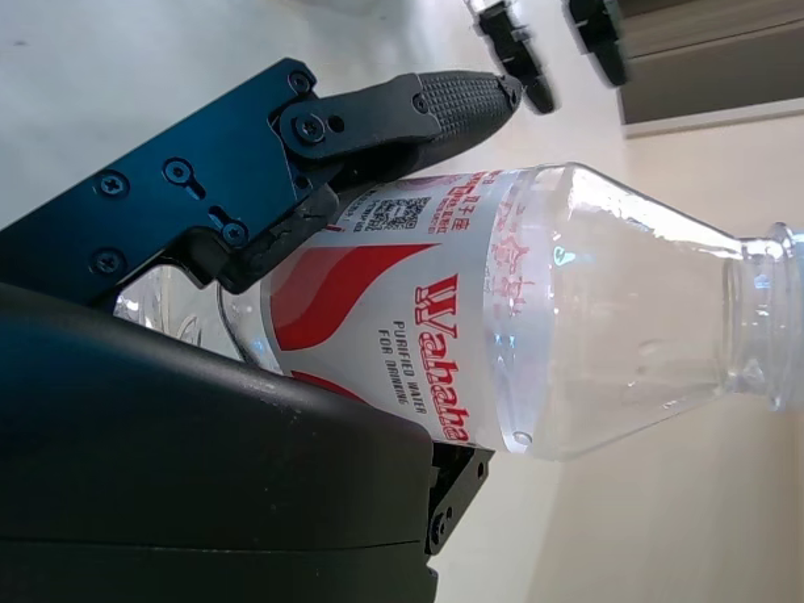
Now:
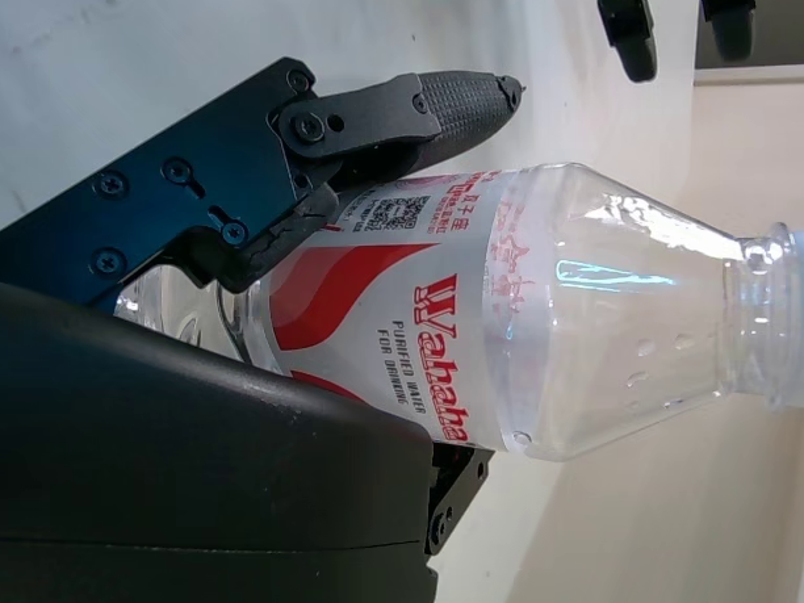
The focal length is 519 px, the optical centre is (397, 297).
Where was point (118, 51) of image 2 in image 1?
[29, 86]
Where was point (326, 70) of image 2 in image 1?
hidden
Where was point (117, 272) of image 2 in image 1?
on the gripper
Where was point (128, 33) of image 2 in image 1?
[38, 71]
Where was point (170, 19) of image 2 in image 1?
[78, 61]
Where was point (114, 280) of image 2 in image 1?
on the gripper
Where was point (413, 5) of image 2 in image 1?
[316, 57]
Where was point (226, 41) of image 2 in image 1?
[134, 81]
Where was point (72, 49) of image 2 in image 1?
out of view
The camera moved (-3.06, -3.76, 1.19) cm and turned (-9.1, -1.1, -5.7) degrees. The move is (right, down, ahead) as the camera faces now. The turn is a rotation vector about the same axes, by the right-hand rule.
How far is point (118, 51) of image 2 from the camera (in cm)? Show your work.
In image 1: (29, 86)
Lens distortion: small
With the camera's turn undone = (29, 86) rotated by (9.1, 1.1, 5.7) degrees = (41, -53)
Parallax in y = -53 - 51 = -104 px
Pixels from centre = -53 - 297 = -350 px
Depth = (focal length · move down - pixels from centre · move ahead) / parallax = (519 · (-3.76) - (-350) · 1.19) / (-104) = (-1951.44 - (-416.5)) / (-104) = -1534.94 / (-104) = 14.8 cm
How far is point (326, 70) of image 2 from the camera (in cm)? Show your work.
In image 1: hidden, so can't triangulate
Estimated depth ≈ 20.8 cm
